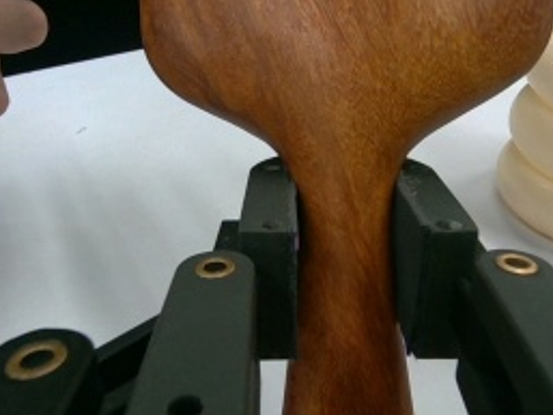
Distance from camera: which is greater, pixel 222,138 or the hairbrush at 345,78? Pixel 222,138.
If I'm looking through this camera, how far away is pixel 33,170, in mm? About 320 mm.
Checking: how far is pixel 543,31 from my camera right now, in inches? About 3.6 in.
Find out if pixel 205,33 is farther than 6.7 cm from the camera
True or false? True.
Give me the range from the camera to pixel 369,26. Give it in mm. About 87 mm.
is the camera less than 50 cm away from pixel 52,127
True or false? True.
